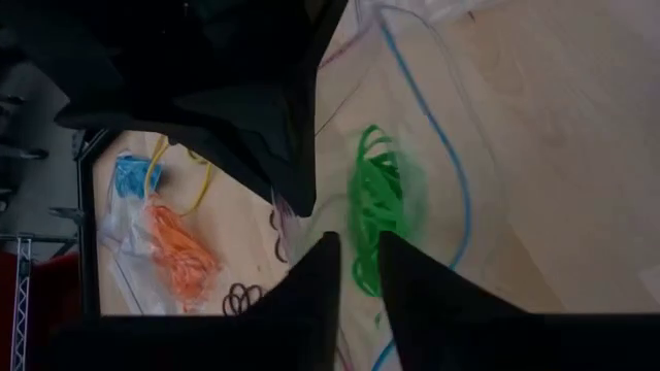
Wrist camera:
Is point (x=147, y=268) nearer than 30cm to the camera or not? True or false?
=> False.
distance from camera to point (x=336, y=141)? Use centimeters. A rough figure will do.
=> 33cm.
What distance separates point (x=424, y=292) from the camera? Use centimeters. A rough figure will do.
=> 7cm.
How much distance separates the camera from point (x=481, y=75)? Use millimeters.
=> 263mm.
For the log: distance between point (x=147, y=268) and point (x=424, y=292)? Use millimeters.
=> 443mm.
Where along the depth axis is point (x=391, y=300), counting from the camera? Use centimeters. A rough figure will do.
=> 9cm.
